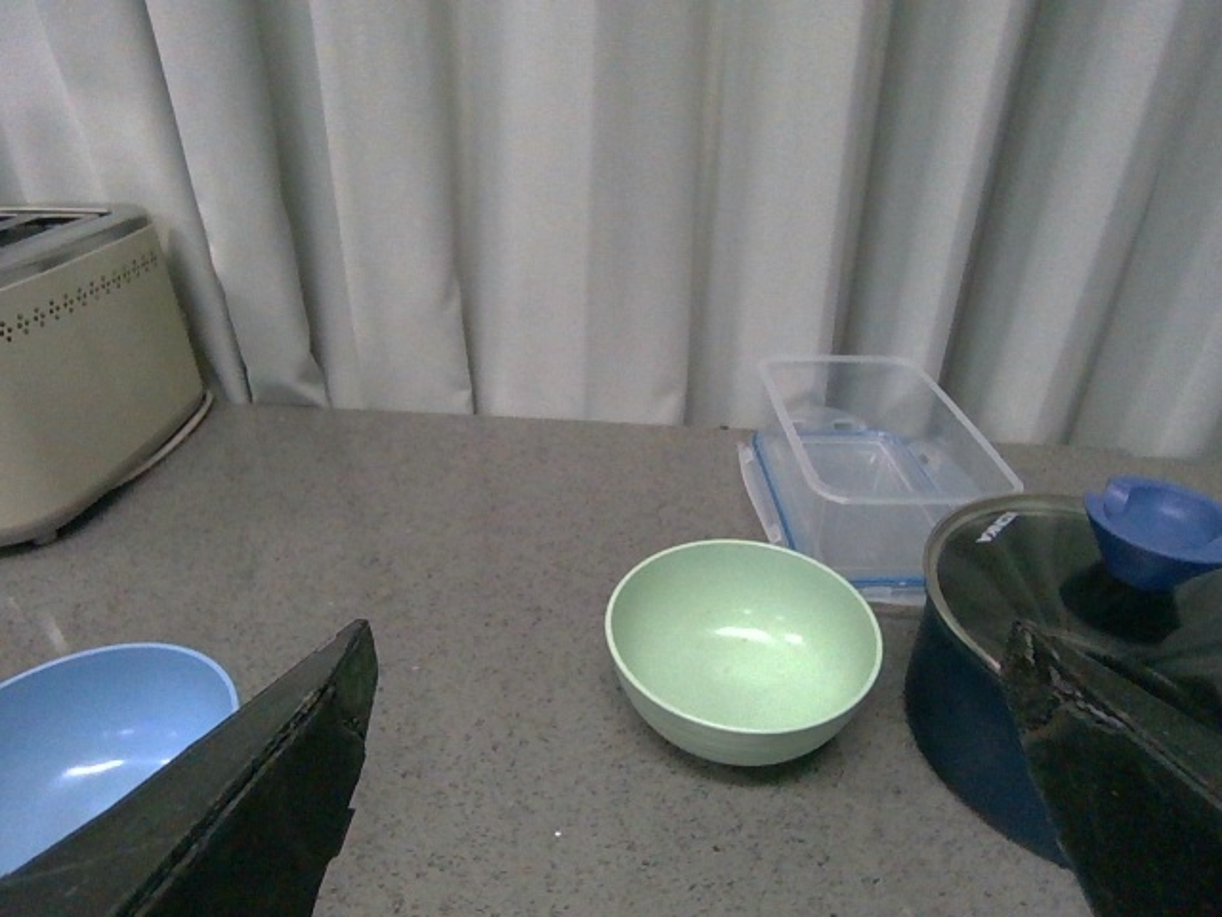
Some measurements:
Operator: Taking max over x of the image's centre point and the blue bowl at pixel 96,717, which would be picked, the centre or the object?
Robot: the centre
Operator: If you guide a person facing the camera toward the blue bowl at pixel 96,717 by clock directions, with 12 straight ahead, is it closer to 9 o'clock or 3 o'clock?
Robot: 3 o'clock
